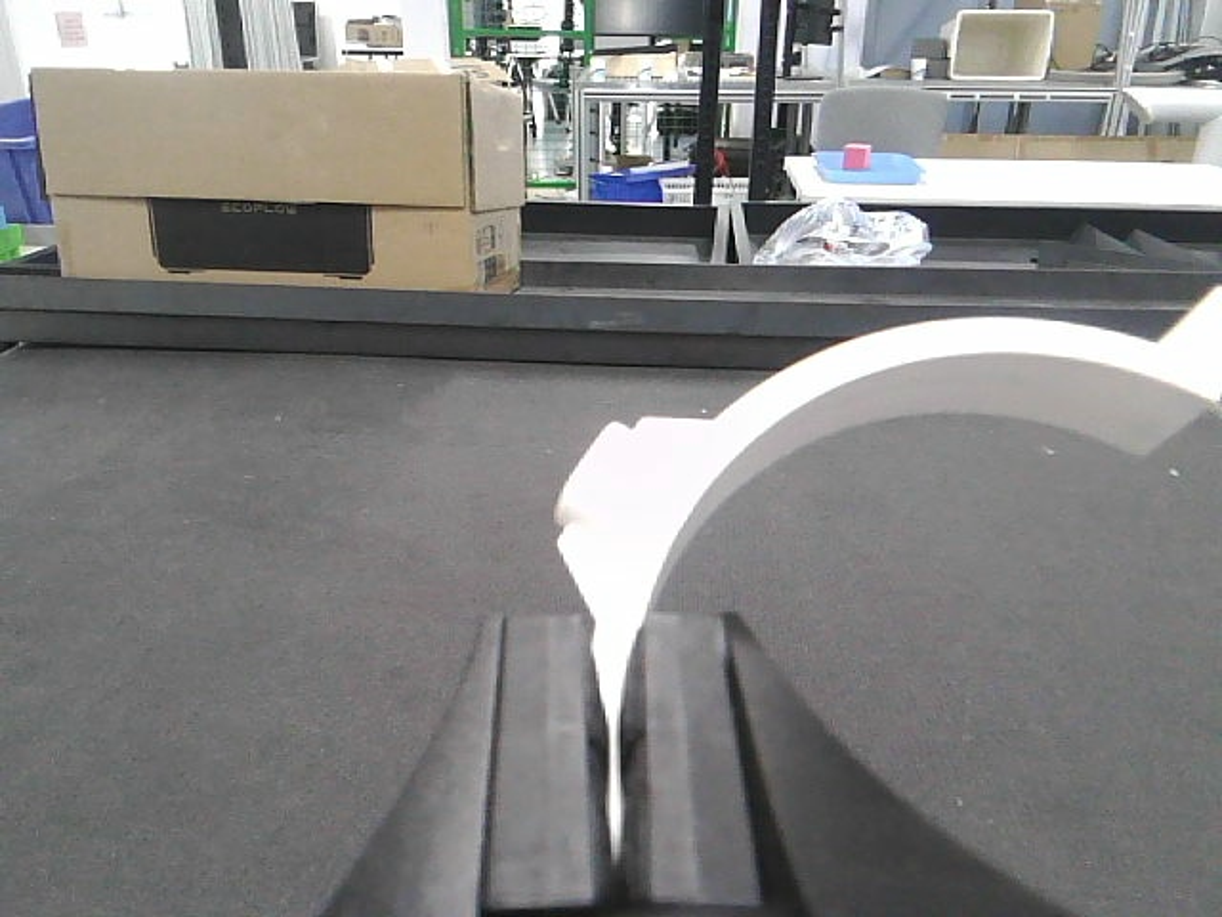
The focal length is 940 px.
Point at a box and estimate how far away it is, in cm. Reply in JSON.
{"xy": [226, 176], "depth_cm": 103.8}
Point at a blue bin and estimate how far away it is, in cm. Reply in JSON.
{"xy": [23, 199], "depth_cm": 174.3}
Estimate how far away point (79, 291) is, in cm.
107.6
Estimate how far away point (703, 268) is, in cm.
126.9
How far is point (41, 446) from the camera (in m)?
0.870
